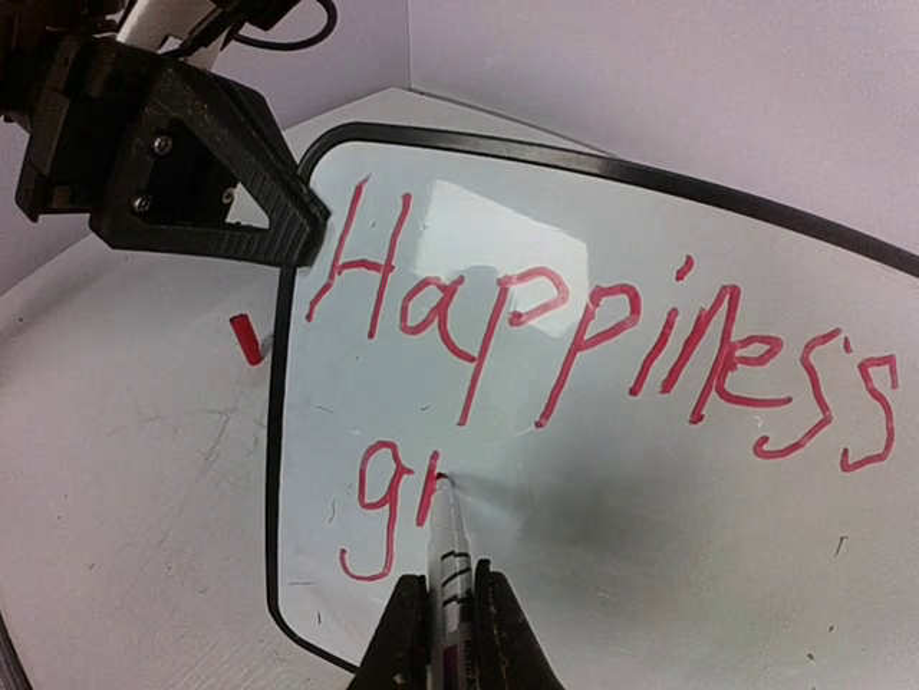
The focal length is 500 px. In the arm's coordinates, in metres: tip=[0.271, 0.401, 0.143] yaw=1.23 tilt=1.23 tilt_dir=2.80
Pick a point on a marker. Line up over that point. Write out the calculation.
Marker: pixel (454, 672)
Where the gripper would land: (456, 669)
Error right in the image: about -0.002 m
Error up in the image: about -0.020 m
Image right, in the arm's axes = (cos(yaw), sin(yaw)) = (cos(1.23), sin(1.23)) = (0.334, 0.942)
Image up, in the arm's axes = (-sin(yaw), cos(yaw)) = (-0.942, 0.334)
Move = error right * image right + error up * image up = -0.002 * (0.334, 0.942) + (-0.020) * (-0.942, 0.334) = (0.018, -0.009) m
Goal = tip + move = (0.271, 0.401) + (0.018, -0.009) = (0.289, 0.392) m
Distance to move = sqrt(0.018^2 + (-0.009)^2) = 0.02012 m
Lined up already (within 0.02 m)? 0.02012 >= 0.02, so no
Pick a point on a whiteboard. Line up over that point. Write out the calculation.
Whiteboard: pixel (652, 367)
Where the gripper would land: (456, 669)
Error right in the image: about 0.050 m
Error up in the image: about 0.051 m
Image right, in the arm's axes = (cos(yaw), sin(yaw)) = (cos(1.23), sin(1.23)) = (0.334, 0.942)
Image up, in the arm's axes = (-sin(yaw), cos(yaw)) = (-0.942, 0.334)
Move = error right * image right + error up * image up = 0.050 * (0.334, 0.942) + 0.051 * (-0.942, 0.334) = (-0.031, 0.064) m
Goal = tip + move = (0.271, 0.401) + (-0.031, 0.064) = (0.240, 0.465) m
Distance to move = sqrt((-0.031)^2 + 0.064^2) = 0.071 m
Lined up already (within 0.02 m)? 0.071 >= 0.02, so no
